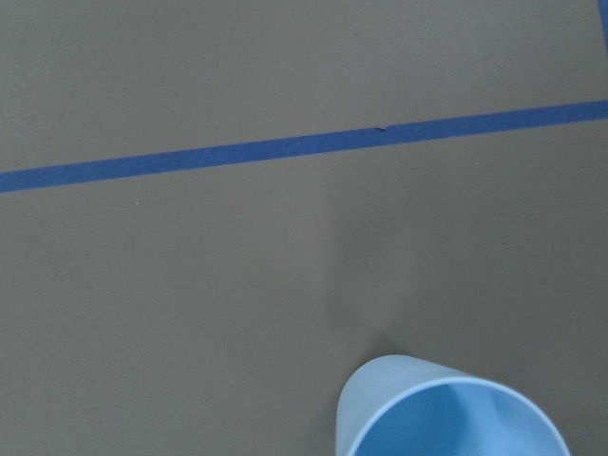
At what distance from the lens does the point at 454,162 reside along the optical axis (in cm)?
23.2

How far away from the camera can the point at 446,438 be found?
222 millimetres

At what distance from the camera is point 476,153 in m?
0.233

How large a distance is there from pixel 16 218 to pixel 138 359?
9.3 centimetres

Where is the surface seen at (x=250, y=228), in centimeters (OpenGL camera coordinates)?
(-2.7, 0.1, -22.6)

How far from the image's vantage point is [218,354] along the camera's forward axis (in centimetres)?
22.2

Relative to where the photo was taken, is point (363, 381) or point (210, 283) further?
point (210, 283)

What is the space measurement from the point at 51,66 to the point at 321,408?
0.729ft

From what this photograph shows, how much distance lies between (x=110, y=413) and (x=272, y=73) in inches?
7.50

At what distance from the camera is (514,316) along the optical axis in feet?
0.752

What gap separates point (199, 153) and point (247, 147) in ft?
0.080

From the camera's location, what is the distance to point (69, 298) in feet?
0.722

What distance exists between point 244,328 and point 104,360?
0.071 m

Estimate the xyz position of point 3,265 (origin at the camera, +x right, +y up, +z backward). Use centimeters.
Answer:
(-15.0, -1.8, -21.9)

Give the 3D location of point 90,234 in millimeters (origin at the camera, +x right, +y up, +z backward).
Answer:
(-107, -2, -222)

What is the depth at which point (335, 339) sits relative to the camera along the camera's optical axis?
0.225 m

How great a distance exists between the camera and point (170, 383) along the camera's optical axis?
0.722 feet

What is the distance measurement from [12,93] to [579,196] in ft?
0.982

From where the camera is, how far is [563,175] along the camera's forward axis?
23.4cm

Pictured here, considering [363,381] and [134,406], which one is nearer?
[363,381]
